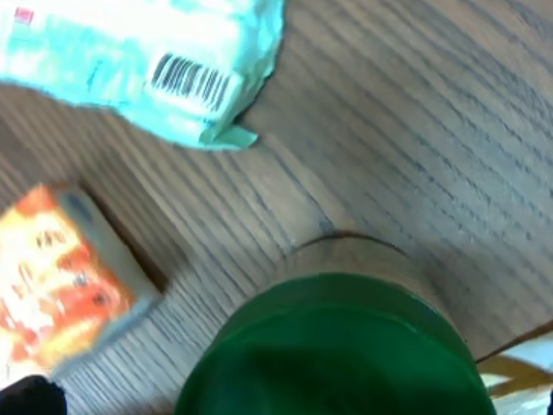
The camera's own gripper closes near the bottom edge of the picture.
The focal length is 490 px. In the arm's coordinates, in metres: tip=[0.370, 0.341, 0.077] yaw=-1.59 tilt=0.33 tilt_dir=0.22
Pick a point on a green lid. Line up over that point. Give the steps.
Green lid: at (338, 386)
Going straight down, the gripper lands at: (313, 405)
Offset right in the picture ≈ 0.006 m
Offset up in the picture ≈ 0.009 m
Picture right, in the arm's axes = (cos(yaw), sin(yaw)) = (cos(-1.59), sin(-1.59)) = (-0.019, -1.000)
Picture up, in the arm's axes = (-sin(yaw), cos(yaw)) = (1.000, -0.019)
Move = offset right · picture right + offset up · picture up = 0.006 · (-0.019, -1.000) + 0.009 · (1.000, -0.019) = (0.009, -0.006) m
New position = tip + move = (0.370, 0.341) + (0.009, -0.006) = (0.379, 0.335) m
Distance to move = √(0.009² + (-0.006)²) = 0.011 m
Lined up before moving (within 0.02 m)? 0.011 < 0.02, so yes
